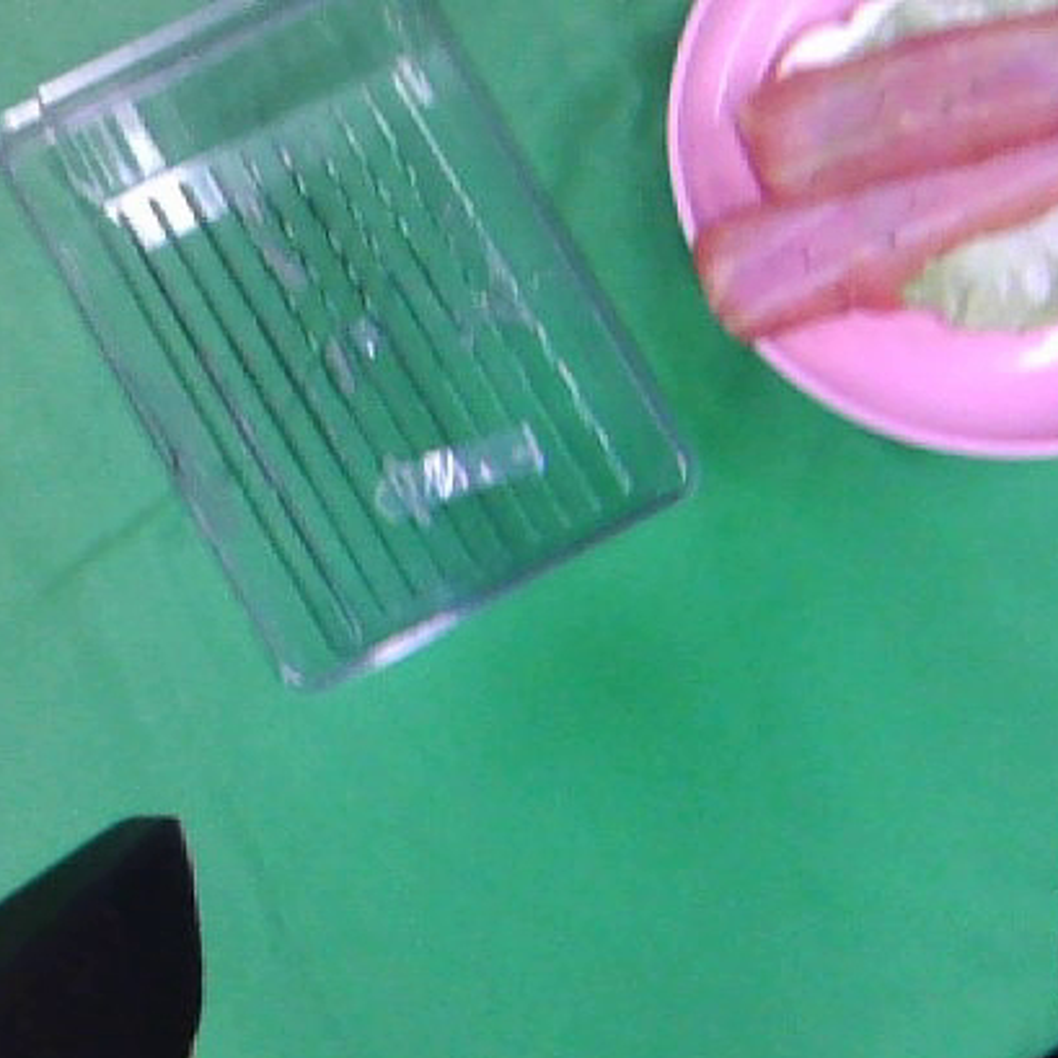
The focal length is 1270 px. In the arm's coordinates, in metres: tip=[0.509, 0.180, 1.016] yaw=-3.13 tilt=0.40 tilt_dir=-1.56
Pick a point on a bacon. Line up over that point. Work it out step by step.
Bacon: pixel (955, 97)
Where the gripper would land: (609, 697)
Offset right in the image ≈ 0.101 m
Offset up in the image ≈ 0.186 m
Image right, in the arm's axes = (cos(yaw), sin(yaw)) = (cos(-3.13), sin(-3.13)) = (-1.000, -0.012)
Image up, in the arm's axes = (-sin(yaw), cos(yaw)) = (0.012, -1.000)
Move = offset right * image right + offset up * image up = 0.101 * (-1.000, -0.012) + 0.186 * (0.012, -1.000) = (-0.099, -0.187) m
Target = tip + move = (0.509, 0.180) + (-0.099, -0.187) = (0.410, -0.007) m
Length of the move = sqrt((-0.099)^2 + (-0.187)^2) = 0.212 m
Lined up already (within 0.02 m)? 0.212 >= 0.02, so no
